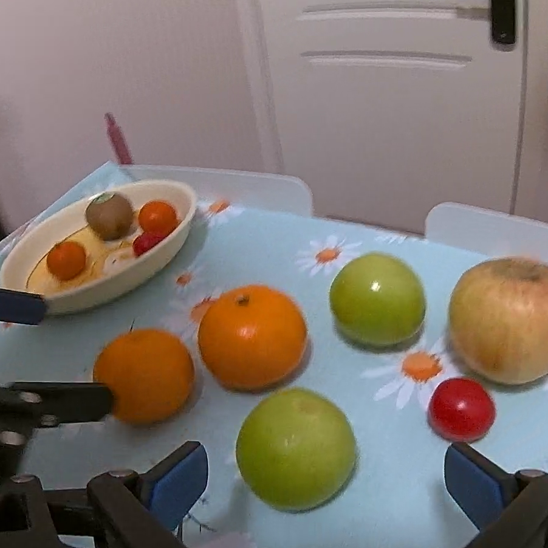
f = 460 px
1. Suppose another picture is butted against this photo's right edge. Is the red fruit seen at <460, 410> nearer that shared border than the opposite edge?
yes
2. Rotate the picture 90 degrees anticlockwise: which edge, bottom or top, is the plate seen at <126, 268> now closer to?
bottom
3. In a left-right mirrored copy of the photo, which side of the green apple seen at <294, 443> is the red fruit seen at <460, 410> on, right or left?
left
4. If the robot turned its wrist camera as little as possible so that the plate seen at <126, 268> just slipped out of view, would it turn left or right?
right
